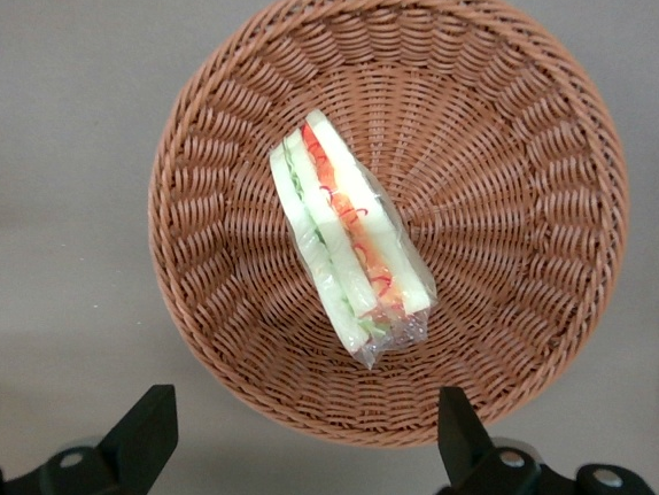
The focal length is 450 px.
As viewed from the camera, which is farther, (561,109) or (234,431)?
(234,431)

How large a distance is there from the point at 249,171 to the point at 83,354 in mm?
207

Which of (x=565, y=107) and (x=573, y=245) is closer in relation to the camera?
(x=565, y=107)

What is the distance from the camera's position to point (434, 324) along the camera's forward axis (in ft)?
1.065

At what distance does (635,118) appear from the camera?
0.299 m

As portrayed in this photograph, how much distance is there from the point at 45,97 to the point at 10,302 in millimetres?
163

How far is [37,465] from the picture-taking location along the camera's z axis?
38.9 centimetres

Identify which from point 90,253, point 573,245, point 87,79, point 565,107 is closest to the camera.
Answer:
point 565,107

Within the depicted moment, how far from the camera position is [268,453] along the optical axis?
37.1 centimetres

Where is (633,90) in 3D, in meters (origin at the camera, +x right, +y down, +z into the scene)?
(0.207, -0.107, 0.295)

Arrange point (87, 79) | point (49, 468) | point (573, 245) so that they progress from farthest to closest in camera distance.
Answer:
point (87, 79)
point (573, 245)
point (49, 468)

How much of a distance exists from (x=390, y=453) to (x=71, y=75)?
1.231 feet

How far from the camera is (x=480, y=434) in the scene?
11.4 cm

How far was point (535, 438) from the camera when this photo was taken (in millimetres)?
352

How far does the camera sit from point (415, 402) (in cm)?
31.7

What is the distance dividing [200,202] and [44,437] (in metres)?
0.260

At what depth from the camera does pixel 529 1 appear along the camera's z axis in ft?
0.948

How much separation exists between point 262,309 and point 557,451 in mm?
265

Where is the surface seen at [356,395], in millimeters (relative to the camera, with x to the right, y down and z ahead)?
(20, 108, 323)

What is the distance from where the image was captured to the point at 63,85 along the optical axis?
321 millimetres

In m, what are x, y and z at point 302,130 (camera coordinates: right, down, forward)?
(-0.016, -0.070, 0.267)

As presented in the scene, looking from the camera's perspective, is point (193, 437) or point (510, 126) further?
point (193, 437)

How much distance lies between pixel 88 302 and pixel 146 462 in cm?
26.6
